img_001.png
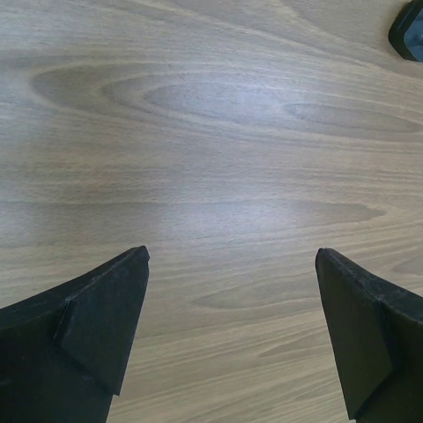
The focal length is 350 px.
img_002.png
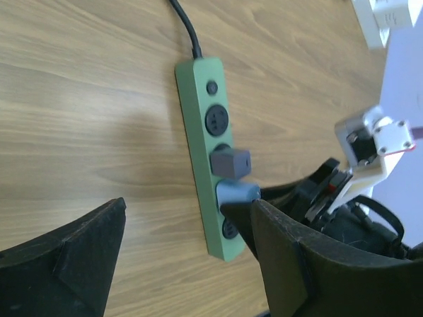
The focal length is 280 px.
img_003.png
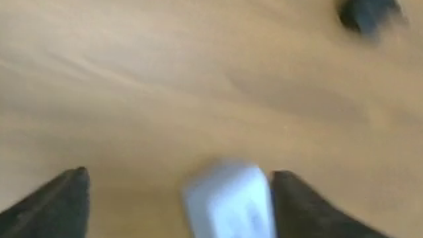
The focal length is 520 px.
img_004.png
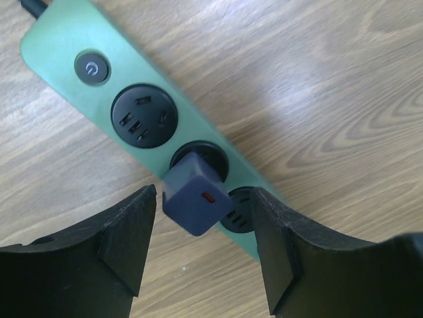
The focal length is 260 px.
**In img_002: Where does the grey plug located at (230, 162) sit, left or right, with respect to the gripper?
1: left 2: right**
2

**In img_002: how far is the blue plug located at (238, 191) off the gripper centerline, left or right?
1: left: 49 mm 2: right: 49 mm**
2

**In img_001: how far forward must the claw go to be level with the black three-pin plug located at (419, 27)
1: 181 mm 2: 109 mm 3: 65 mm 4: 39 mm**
1

